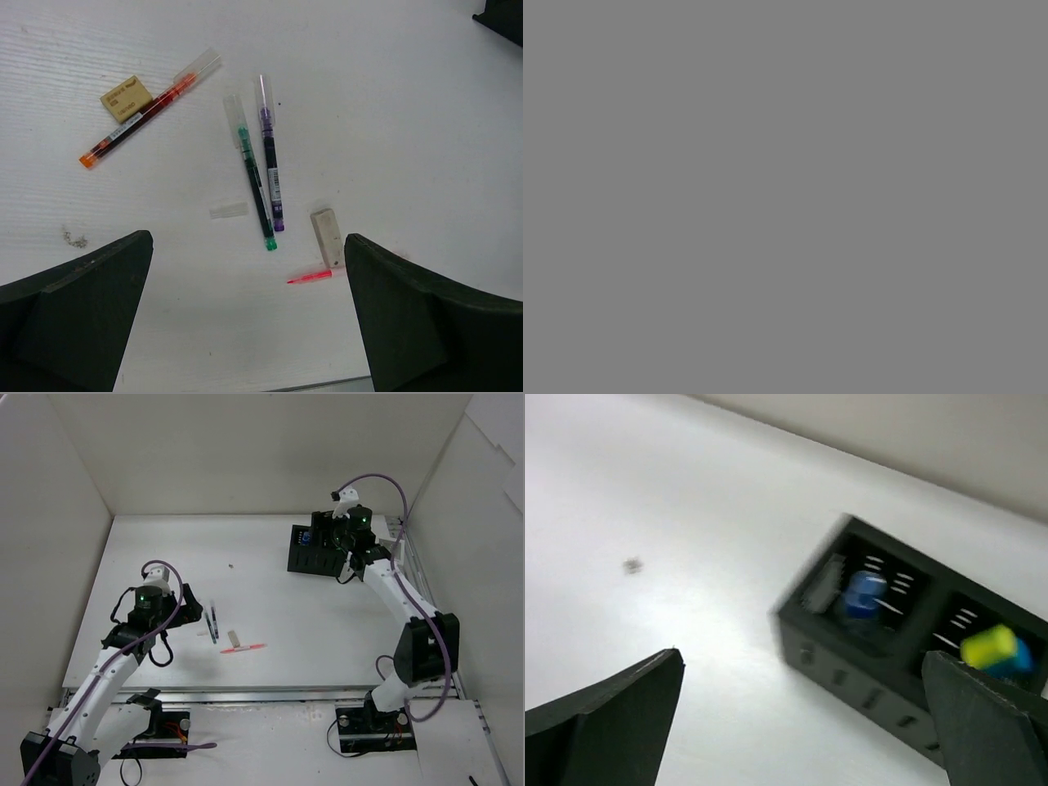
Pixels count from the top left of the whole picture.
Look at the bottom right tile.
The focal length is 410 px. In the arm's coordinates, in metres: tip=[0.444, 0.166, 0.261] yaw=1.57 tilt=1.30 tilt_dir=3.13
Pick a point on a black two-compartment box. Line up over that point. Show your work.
Black two-compartment box: pixel (886, 677)
Where the gripper would land: (798, 742)
Gap right in the image ≈ 0.060 m
Gap up in the image ≈ 0.028 m
Image right, in the arm's axes = (cos(yaw), sin(yaw)) = (cos(1.57), sin(1.57)) = (0.001, 1.000)
Image up, in the arm's axes = (-sin(yaw), cos(yaw)) = (-1.000, 0.001)
Move = gap right · image right + gap up · image up = 0.060 · (0.001, 1.000) + 0.028 · (-1.000, 0.001) = (-0.028, 0.060) m
New position = tip + move = (0.444, 0.166) + (-0.028, 0.060) = (0.416, 0.226) m
Length of the move = √((-0.028)² + 0.060²) = 0.066 m
Lined up before moving (within 0.02 m)? 0.066 ≥ 0.02, so no
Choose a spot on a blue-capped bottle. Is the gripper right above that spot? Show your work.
Blue-capped bottle: pixel (865, 591)
Where the gripper would land: (798, 742)
Gap right in the image ≈ 0.044 m
Gap up in the image ≈ 0.080 m
Image right, in the arm's axes = (cos(yaw), sin(yaw)) = (cos(1.57), sin(1.57)) = (0.001, 1.000)
Image up, in the arm's axes = (-sin(yaw), cos(yaw)) = (-1.000, 0.001)
Move = gap right · image right + gap up · image up = 0.044 · (0.001, 1.000) + 0.080 · (-1.000, 0.001) = (-0.080, 0.044) m
New position = tip + move = (0.444, 0.166) + (-0.080, 0.044) = (0.364, 0.210) m
Length of the move = √((-0.080)² + 0.044²) = 0.091 m
Lined up (within 0.02 m)? 0.091 ≥ 0.02, so no
